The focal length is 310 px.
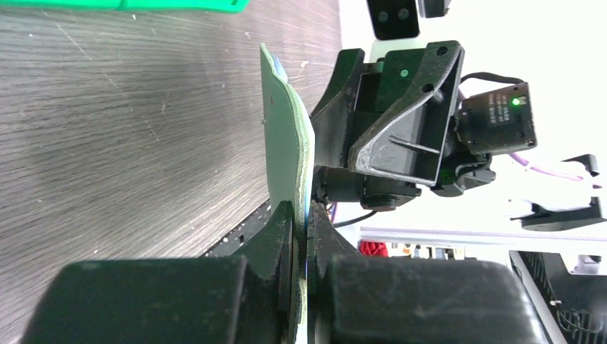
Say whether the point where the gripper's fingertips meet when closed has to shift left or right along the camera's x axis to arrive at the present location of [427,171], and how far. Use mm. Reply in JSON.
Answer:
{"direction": "right", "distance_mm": 89}

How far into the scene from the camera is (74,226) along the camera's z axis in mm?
155

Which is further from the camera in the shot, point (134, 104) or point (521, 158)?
point (521, 158)

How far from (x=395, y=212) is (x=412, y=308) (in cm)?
83.4

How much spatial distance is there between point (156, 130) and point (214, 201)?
82 millimetres

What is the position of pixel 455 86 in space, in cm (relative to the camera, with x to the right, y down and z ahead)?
(10.6, -6.1, 21.3)

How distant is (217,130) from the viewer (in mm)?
268

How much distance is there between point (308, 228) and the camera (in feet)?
0.347

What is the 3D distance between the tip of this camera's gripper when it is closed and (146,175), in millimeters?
110

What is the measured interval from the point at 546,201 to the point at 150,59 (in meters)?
0.494

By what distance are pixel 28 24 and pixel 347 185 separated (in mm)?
413

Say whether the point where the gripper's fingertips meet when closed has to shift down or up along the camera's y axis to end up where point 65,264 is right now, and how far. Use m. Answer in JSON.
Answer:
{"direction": "down", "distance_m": 0.026}

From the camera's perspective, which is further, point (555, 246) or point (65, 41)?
point (555, 246)

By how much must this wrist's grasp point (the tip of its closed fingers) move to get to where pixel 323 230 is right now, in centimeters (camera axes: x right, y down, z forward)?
(0.9, 0.1, -4.7)

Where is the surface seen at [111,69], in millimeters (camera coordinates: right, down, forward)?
(-109, -59, 175)

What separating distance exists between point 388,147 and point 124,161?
15.9 cm

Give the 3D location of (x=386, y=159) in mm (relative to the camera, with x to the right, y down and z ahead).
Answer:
(52, -9, 193)

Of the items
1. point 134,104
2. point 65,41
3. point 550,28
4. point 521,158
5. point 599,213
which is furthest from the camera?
point 550,28

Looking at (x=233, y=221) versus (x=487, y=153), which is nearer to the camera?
(x=233, y=221)

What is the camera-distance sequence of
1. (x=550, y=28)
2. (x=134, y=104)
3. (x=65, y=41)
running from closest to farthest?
(x=65, y=41) < (x=134, y=104) < (x=550, y=28)

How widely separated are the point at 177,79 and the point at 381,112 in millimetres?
157

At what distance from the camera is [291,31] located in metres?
0.426

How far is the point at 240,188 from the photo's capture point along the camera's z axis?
302mm

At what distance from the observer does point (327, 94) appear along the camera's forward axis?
0.804 ft

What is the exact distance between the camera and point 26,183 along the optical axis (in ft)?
0.446

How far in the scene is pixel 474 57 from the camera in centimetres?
65.1

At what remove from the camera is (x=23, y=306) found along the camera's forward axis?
0.135 meters
